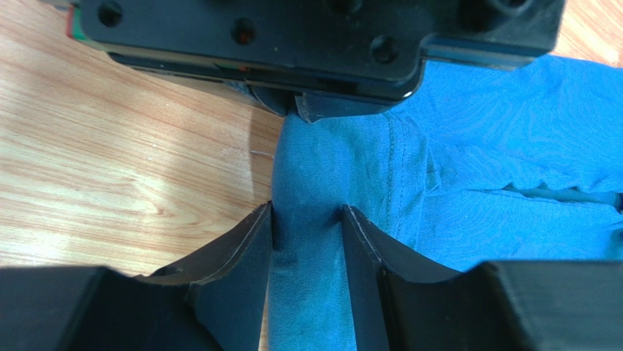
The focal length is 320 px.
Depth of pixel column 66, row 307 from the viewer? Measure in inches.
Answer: 1.2
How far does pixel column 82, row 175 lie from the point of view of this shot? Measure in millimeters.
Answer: 124
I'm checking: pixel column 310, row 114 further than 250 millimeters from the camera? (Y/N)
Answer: N
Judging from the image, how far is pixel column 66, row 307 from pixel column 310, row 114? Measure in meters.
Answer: 0.092
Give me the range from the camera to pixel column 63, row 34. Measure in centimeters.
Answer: 11.9
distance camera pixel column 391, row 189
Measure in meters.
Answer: 0.168
